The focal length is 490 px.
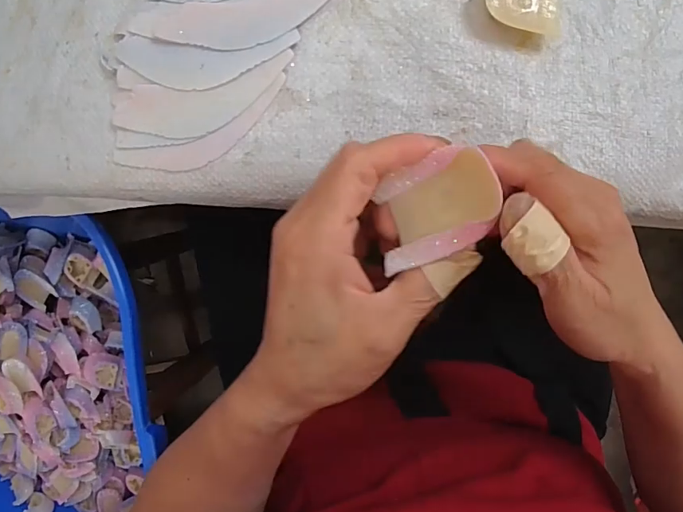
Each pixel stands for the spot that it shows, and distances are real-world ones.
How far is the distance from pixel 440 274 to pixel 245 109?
0.153 meters

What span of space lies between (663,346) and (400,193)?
0.473 ft

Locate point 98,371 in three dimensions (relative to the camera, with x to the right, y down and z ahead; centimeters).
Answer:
(-27.7, 12.6, 48.9)

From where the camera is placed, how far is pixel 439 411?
32.7 cm

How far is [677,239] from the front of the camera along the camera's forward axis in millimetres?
901

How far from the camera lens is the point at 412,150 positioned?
0.187 meters

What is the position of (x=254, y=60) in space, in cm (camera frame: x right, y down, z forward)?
(-5.3, -11.1, 26.4)

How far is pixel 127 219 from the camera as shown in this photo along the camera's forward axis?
1.059 meters

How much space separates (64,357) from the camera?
46.7cm

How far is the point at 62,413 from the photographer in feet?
1.540

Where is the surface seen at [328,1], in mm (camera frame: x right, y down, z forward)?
(-13, -150, 263)

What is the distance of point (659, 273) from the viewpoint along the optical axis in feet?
2.989

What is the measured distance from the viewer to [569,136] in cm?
25.2

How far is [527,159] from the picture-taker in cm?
17.9
